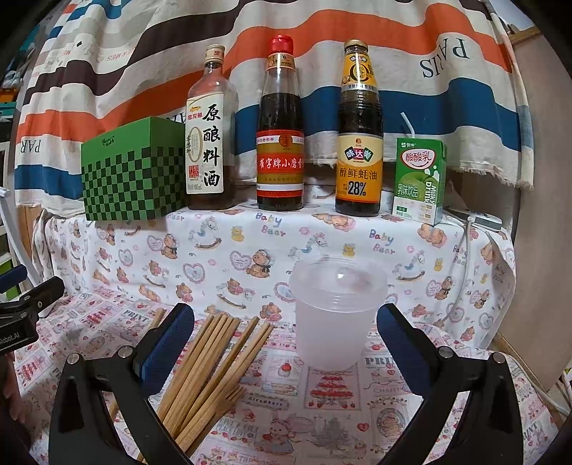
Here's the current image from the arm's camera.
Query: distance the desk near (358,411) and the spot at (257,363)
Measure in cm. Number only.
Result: 12.1
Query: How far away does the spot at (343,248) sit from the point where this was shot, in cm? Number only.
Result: 25.5
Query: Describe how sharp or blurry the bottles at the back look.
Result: Fairly sharp, with readable labels.
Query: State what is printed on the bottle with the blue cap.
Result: No bottle has a blue cap; the caps are red, gold and brownish.
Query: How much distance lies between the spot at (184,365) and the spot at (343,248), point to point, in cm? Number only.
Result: 23.1
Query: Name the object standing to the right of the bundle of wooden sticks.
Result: It is a translucent plastic cup.
